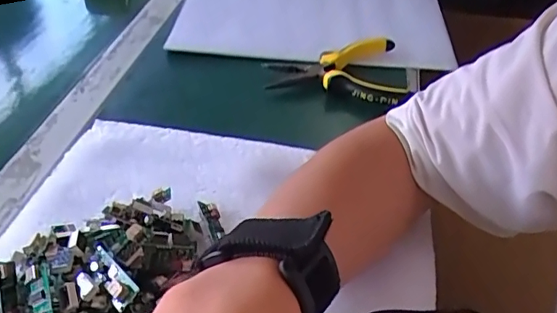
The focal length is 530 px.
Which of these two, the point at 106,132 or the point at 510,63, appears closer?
the point at 510,63

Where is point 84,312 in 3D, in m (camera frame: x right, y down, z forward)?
(-0.094, 0.076, 0.257)

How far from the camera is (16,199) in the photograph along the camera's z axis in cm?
41.0

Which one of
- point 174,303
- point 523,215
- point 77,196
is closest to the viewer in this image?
point 174,303

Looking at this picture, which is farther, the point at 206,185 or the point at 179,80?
the point at 179,80

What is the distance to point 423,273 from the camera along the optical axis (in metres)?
0.327

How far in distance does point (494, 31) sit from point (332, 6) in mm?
223

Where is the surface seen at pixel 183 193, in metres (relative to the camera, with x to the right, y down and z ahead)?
(-0.068, 0.027, 0.379)

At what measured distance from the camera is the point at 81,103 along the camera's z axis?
515mm

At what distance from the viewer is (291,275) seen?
20.5 centimetres

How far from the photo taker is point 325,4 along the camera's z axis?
736 mm

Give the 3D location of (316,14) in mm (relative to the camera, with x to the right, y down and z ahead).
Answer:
(52, -195, 728)

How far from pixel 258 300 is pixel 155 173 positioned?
0.748 ft

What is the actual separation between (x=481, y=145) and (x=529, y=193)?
39mm

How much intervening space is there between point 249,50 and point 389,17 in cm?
17.4

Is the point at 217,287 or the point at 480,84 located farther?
the point at 480,84

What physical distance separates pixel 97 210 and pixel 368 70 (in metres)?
0.321

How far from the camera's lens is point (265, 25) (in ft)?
2.196

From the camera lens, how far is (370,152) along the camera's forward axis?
30.8 cm

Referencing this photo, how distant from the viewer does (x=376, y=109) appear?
506 millimetres

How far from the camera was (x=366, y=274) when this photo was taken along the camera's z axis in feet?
0.994

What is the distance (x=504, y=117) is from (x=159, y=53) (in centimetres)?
40.6

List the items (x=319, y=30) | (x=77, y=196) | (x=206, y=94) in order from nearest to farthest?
(x=77, y=196)
(x=206, y=94)
(x=319, y=30)
